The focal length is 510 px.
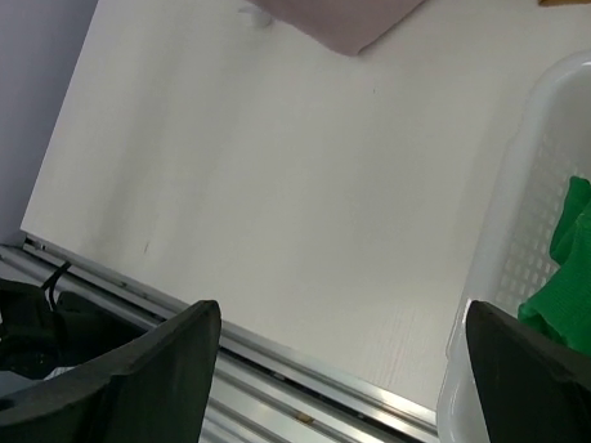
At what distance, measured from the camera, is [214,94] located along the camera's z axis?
619 millimetres

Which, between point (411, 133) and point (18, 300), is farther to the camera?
point (18, 300)

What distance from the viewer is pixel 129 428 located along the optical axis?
90 mm

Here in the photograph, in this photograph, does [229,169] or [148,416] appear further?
[229,169]

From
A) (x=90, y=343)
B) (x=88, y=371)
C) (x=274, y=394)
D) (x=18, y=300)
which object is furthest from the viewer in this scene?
(x=90, y=343)

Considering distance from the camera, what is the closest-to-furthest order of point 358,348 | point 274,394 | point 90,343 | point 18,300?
1. point 358,348
2. point 274,394
3. point 18,300
4. point 90,343

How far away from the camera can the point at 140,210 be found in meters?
0.646

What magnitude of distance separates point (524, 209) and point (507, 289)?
51 millimetres

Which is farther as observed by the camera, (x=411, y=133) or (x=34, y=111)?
(x=34, y=111)

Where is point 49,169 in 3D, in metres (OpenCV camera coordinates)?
(-0.360, -0.076, 0.784)

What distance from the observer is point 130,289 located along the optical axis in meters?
0.640

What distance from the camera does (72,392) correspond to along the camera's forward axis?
0.084m

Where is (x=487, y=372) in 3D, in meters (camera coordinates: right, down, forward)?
(0.049, 0.039, 0.123)

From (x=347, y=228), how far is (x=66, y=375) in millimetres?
392

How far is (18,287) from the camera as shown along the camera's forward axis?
0.547 meters

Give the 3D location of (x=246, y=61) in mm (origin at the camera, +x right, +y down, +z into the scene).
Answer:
(-55, -185, 601)

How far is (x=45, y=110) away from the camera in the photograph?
2.736 ft

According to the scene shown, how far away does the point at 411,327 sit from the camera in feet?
1.371

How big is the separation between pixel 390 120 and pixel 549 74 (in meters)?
0.188

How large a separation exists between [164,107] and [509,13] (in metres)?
0.424

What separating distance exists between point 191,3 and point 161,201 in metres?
0.266

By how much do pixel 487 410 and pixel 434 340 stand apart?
0.294 m

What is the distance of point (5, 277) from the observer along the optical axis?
785 mm
